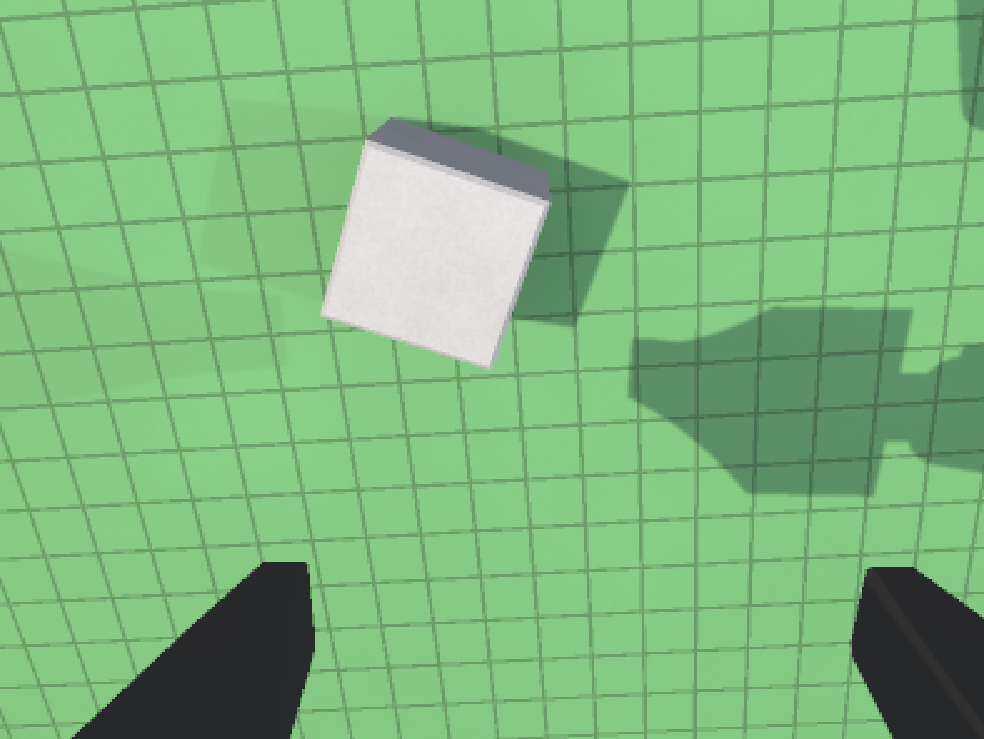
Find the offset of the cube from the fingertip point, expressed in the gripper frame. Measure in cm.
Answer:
left by 2.1 cm, up by 2.7 cm and forward by 6.3 cm
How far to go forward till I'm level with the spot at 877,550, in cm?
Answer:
9.2 cm
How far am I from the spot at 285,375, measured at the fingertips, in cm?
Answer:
11.2 cm
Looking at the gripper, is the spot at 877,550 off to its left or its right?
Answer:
right
